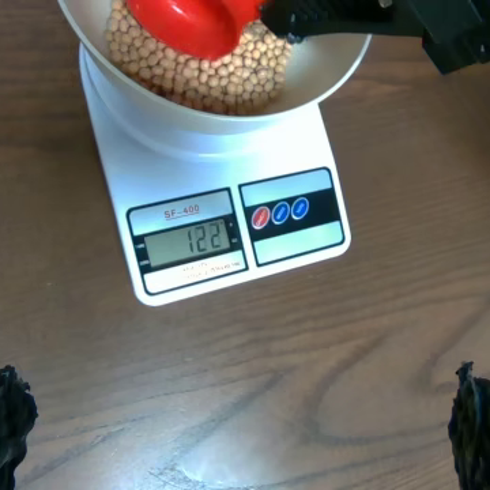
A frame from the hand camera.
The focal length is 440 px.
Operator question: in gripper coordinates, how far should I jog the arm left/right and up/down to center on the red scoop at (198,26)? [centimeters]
Aligning the claw with the red scoop at (198,26) in the gripper frame takes 2.5 cm to the left and 7.4 cm up.
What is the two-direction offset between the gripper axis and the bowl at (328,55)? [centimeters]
In gripper coordinates, pointing the fingers straight at the bowl at (328,55) calls for a shift of 4.8 cm to the right and 5.9 cm up.
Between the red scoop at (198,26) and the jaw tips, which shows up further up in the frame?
The red scoop at (198,26) is further up in the frame.
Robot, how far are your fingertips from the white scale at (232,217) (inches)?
approx 7.8 in
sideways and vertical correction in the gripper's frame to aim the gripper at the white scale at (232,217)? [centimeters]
Shift 0.8 cm to the left and 3.7 cm down.
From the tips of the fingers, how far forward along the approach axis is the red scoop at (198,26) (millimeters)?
Approx. 194 mm.
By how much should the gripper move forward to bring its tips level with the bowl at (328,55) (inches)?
8.0 in ahead.
